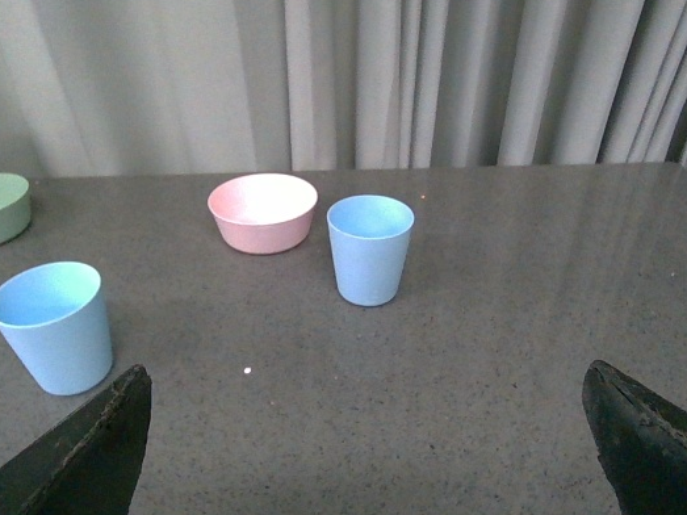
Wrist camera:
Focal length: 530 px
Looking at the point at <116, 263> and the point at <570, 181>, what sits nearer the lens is the point at <116, 263>.
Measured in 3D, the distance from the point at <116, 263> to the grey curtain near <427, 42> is forty-five centimetres.
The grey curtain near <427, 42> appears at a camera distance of sixty-five centimetres.
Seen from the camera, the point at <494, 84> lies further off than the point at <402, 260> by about twenty-five centimetres.
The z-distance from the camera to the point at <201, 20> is sixty-three centimetres.
